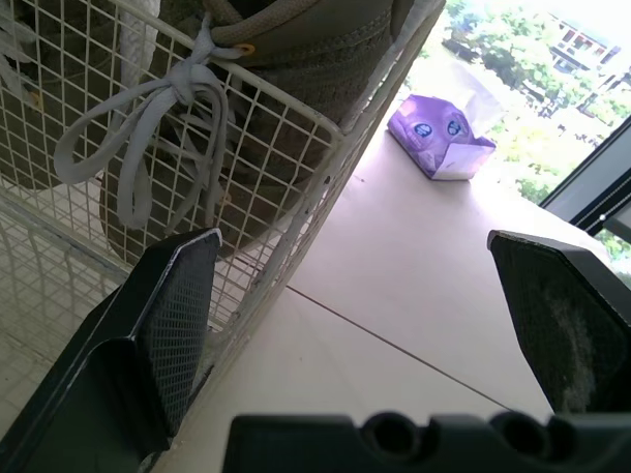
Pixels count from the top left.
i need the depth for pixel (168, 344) 6.9 centimeters
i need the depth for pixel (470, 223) 52.1 centimeters
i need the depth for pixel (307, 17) 10.6 centimeters
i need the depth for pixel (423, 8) 13.5 centimeters
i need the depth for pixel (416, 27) 14.0 centimeters
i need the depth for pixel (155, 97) 11.2 centimeters
